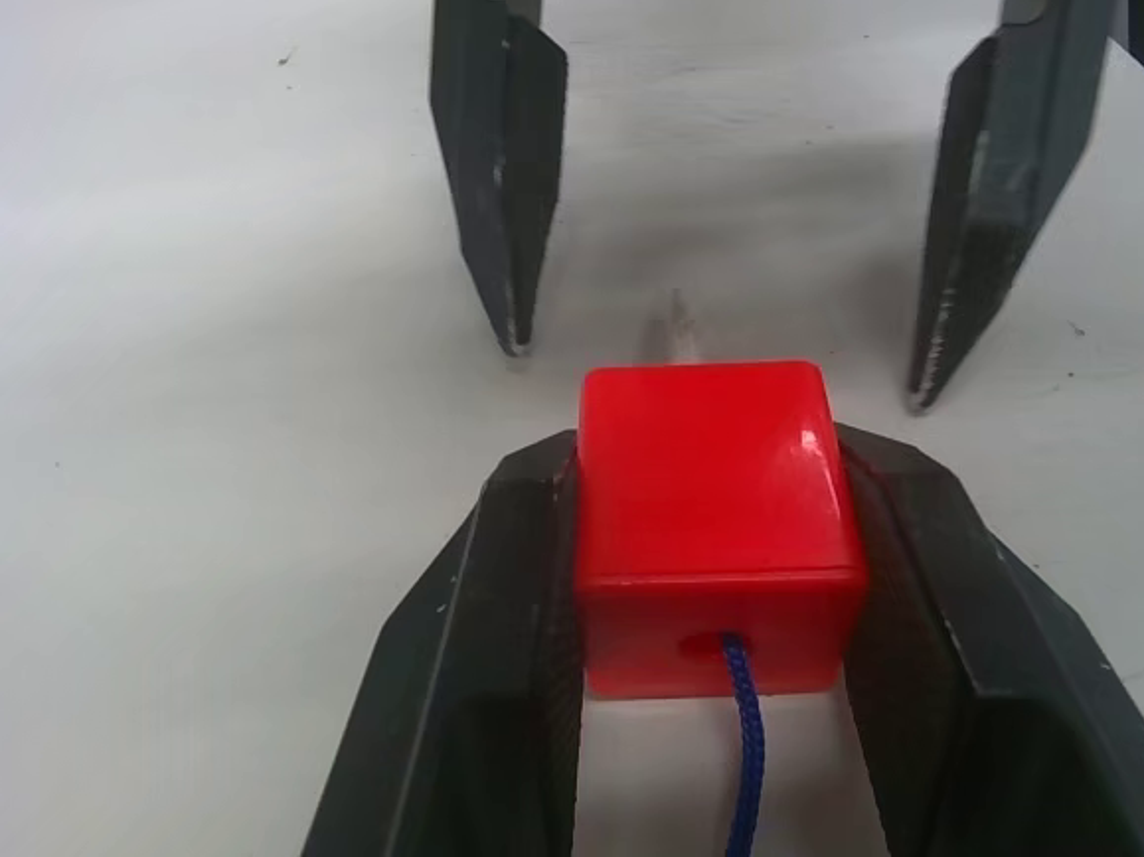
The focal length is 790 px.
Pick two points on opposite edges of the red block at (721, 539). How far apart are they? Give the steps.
True size ≈ 3.8 cm
Opposite edges: (721, 364), (721, 696)
Apparent size = 696 - 364 = 332 px
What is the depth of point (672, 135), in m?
0.15
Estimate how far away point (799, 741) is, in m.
0.09
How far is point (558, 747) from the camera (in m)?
0.06
